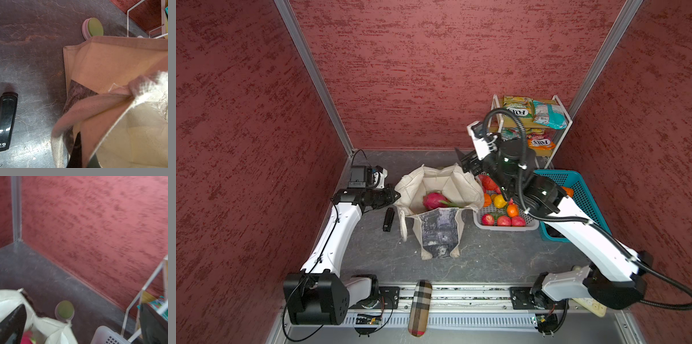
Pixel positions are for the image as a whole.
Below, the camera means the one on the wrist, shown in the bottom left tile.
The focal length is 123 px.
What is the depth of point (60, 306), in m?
0.532
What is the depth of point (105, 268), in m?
0.622
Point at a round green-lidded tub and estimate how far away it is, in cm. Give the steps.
Location: (64, 310)
Edge pixels: (55, 307), (74, 314)
Size in pixels = √((74 - 55)² + (314 - 307)²) = 20 px
Real size ≈ 8.5 cm
Depth = focal length × real size / size in pixels = 123 × 8.5 / 20 = 52.3 cm
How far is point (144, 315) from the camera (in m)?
0.092
